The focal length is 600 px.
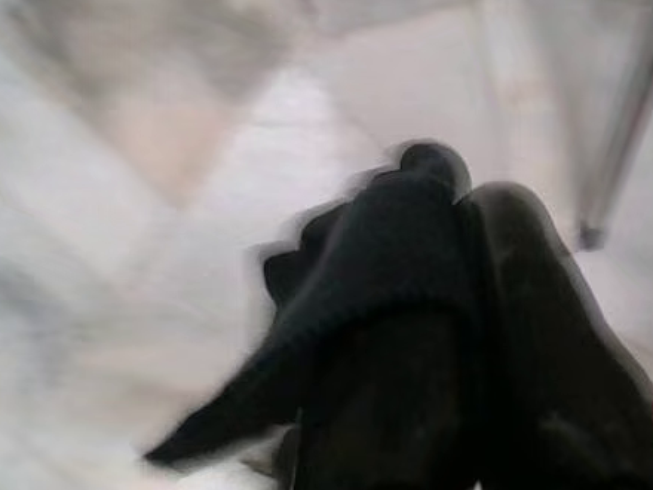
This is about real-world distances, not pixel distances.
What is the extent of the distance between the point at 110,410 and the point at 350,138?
409 millimetres

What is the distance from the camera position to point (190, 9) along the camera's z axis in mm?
748

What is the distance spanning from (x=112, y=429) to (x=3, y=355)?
0.476 ft

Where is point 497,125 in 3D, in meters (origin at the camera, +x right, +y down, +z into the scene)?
(0.210, -0.146, 0.714)

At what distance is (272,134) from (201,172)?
95 mm

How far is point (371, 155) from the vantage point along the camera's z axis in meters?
0.707

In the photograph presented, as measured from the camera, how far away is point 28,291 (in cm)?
68.2

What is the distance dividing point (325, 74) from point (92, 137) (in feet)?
0.932

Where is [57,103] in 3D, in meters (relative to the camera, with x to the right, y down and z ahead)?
(-0.319, -0.168, 0.733)

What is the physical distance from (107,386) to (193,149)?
0.285 m

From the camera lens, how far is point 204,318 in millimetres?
674

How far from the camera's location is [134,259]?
2.254ft

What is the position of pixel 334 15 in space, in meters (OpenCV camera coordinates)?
(0.012, -0.282, 0.741)

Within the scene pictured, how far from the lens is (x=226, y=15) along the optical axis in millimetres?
744

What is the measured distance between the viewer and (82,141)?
2.351 ft

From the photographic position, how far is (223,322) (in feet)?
2.208

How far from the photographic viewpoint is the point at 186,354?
66.7 cm

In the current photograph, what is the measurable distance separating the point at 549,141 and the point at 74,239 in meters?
0.570
